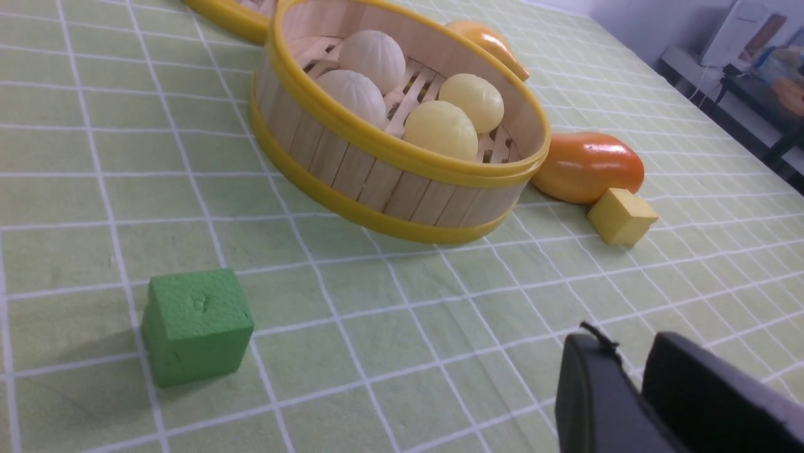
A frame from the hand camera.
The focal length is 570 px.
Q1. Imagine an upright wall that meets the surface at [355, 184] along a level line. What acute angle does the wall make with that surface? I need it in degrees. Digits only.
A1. 0

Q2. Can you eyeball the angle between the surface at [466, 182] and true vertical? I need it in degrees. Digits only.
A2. 5

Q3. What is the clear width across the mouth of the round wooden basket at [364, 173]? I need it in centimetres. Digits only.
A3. 20.1

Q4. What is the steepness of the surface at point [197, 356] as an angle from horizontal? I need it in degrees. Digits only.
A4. 87

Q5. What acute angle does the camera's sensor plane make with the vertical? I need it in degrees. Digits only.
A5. 38

